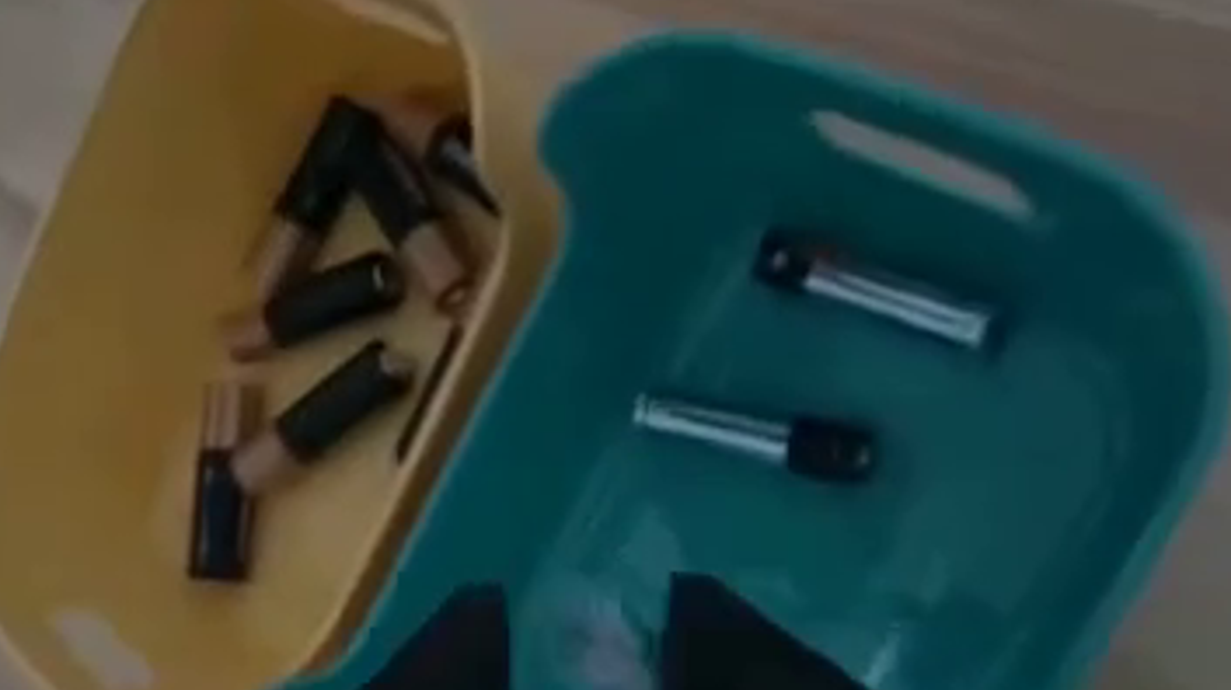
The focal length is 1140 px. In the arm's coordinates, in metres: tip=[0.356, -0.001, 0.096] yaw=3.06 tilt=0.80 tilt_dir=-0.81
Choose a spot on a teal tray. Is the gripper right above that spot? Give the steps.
Teal tray: at (1013, 489)
Going straight down, the gripper lands at: (897, 608)
Error right in the picture ≈ 0.019 m
Error up in the picture ≈ 0.019 m
Picture right, in the arm's axes = (cos(yaw), sin(yaw)) = (cos(3.06), sin(3.06)) = (-0.997, 0.082)
Picture up, in the arm's axes = (-sin(yaw), cos(yaw)) = (-0.082, -0.997)
Move = error right · picture right + error up · picture up = 0.019 · (-0.997, 0.082) + 0.019 · (-0.082, -0.997) = (-0.021, -0.017) m
New position = tip + move = (0.356, -0.001) + (-0.021, -0.017) = (0.335, -0.018) m
Distance to move = √((-0.021)² + (-0.017)²) = 0.027 m
Lined up (within 0.02 m)? 0.027 ≥ 0.02, so no
